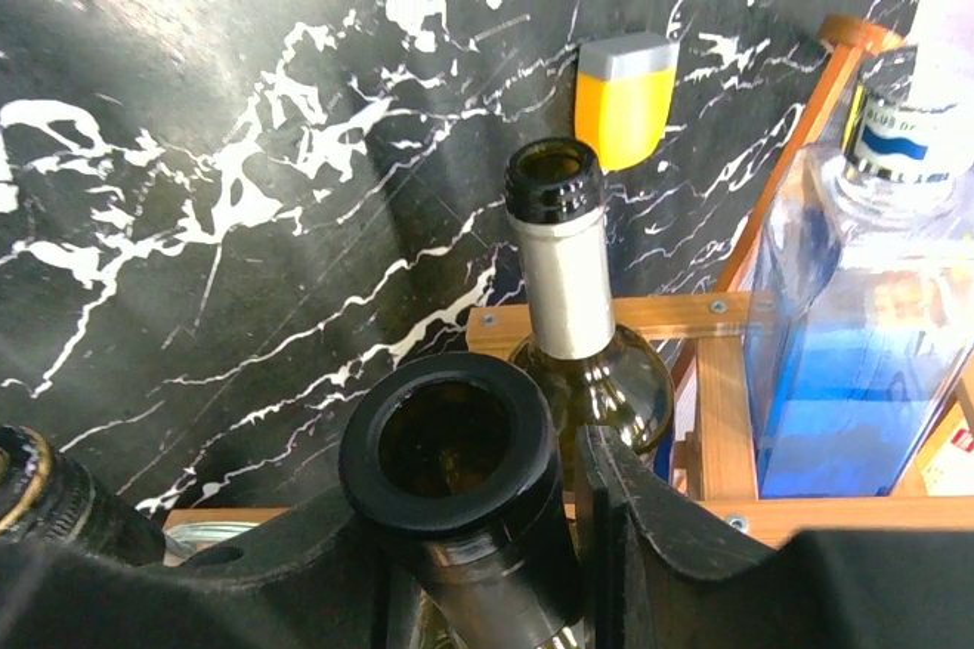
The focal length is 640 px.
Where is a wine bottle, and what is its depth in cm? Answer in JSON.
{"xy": [450, 459], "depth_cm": 11.2}
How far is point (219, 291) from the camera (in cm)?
22.0
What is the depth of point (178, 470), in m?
0.247
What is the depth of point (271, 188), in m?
0.212
